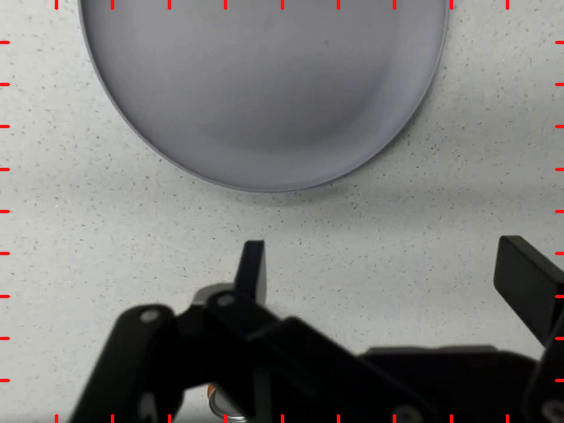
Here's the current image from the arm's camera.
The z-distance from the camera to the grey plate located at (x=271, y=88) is 34 cm.
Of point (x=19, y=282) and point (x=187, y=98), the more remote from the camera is point (x=19, y=282).
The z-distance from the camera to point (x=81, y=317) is 44 cm.
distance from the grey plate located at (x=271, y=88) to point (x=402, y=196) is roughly 16 cm
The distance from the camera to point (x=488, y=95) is 36 cm.
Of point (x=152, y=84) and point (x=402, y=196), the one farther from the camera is point (x=402, y=196).
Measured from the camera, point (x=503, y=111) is 37 cm away.
